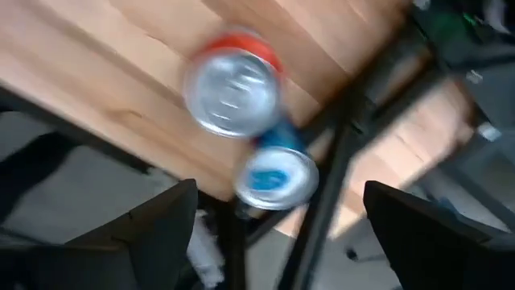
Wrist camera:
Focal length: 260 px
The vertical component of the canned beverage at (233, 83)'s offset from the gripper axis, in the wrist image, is 37 mm up.
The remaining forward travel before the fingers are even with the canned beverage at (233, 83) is 52 mm.
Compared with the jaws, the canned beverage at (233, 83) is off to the left.
